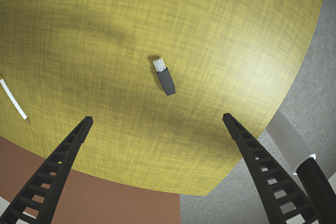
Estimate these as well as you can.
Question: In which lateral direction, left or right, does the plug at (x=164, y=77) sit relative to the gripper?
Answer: right

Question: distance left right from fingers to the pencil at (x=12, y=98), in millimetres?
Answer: left 294 mm

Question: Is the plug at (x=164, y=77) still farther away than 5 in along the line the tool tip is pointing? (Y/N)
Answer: N

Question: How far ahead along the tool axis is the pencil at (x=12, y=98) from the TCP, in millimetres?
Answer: 115 mm

